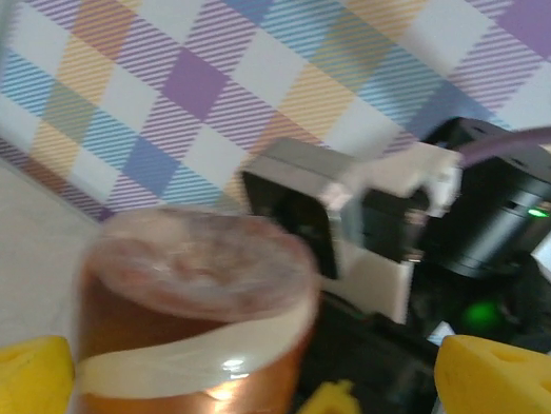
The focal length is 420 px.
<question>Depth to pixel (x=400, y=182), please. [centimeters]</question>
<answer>13.1 cm.</answer>
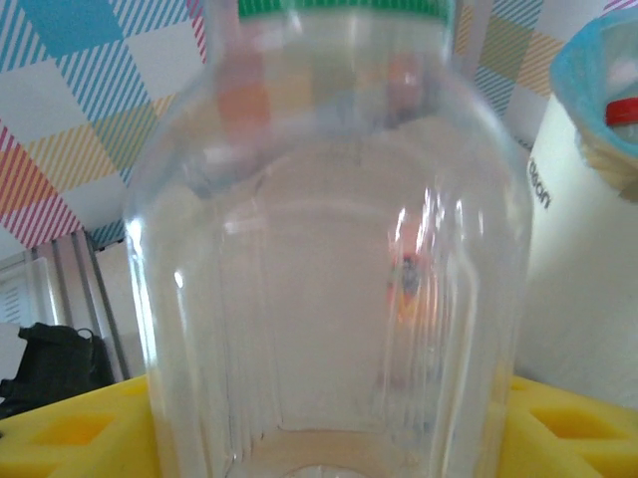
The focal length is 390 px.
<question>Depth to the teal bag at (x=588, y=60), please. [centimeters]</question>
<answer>27.3 cm.</answer>
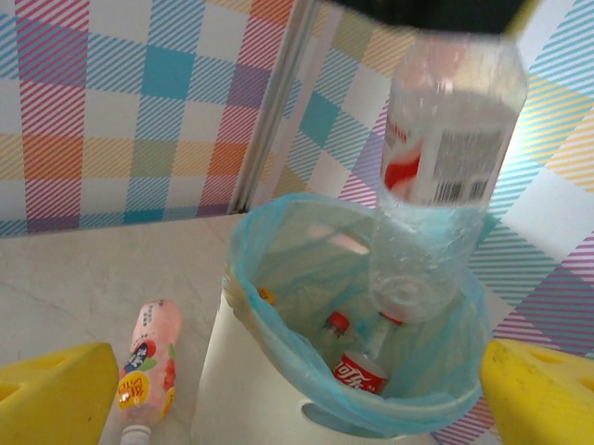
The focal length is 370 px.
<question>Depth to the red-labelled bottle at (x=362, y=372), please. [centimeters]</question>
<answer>43.3 cm.</answer>
